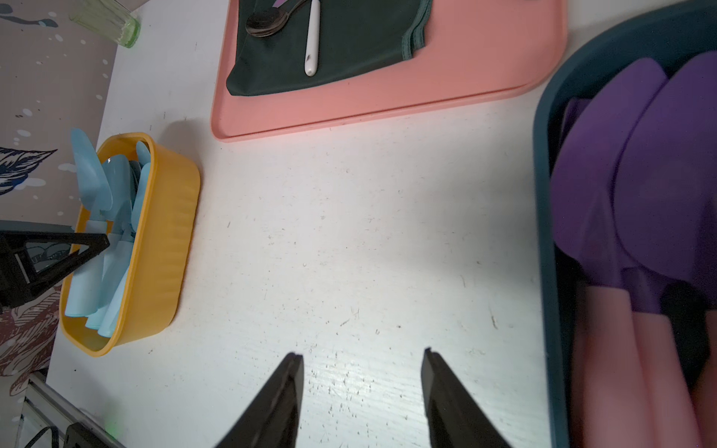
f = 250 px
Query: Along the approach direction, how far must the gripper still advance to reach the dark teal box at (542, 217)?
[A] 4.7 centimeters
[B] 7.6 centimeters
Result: A
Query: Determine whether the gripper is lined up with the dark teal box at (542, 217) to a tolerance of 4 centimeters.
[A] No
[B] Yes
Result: A
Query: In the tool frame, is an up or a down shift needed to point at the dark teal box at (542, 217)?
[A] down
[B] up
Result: B
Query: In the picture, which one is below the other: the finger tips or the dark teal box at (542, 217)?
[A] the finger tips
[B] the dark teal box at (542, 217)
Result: A
